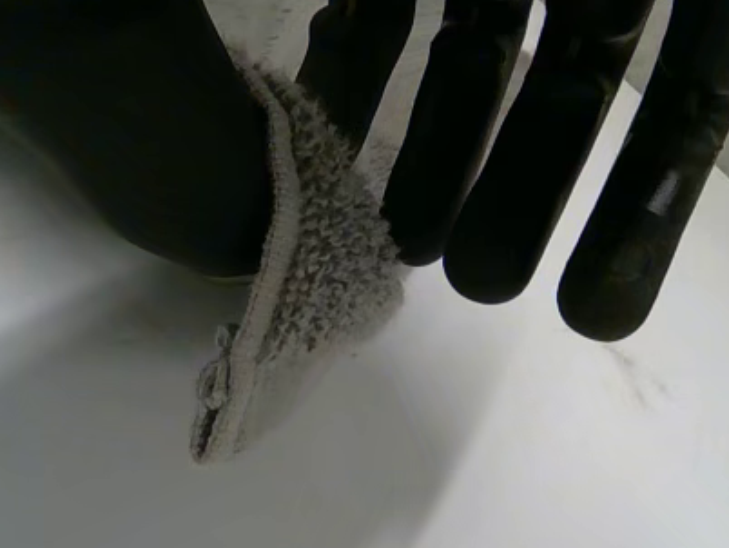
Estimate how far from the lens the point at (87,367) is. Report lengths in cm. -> 16.1 cm
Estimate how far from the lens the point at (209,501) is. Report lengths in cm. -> 15.5 cm
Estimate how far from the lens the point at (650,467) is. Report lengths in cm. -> 25.0 cm
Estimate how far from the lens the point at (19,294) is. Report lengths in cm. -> 16.3 cm
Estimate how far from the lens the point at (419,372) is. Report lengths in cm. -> 21.8 cm
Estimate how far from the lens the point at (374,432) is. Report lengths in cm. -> 19.3 cm
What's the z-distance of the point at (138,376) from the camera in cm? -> 16.6 cm
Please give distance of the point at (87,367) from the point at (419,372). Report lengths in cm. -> 9.8 cm
